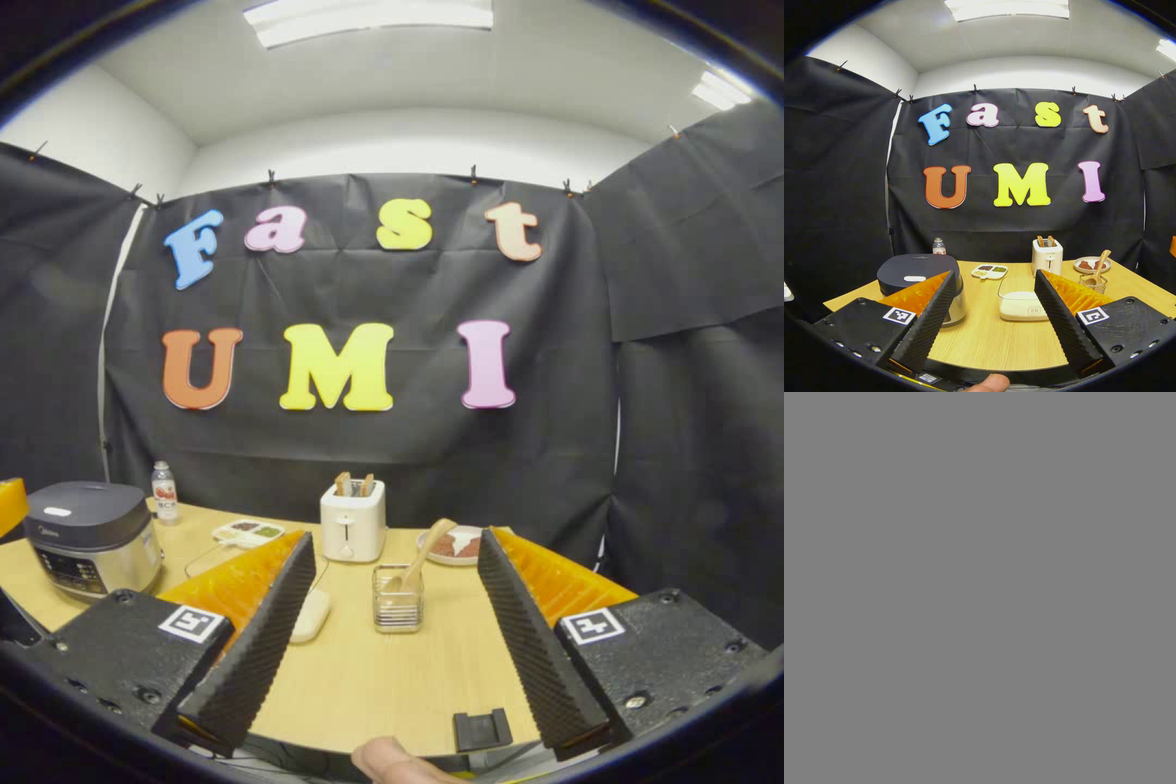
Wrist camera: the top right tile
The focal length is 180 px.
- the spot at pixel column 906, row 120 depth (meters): 1.13
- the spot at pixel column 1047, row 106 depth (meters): 0.96
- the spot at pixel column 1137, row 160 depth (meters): 0.74
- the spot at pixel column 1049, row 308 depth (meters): 0.09
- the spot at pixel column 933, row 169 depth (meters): 1.07
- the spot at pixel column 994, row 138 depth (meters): 1.04
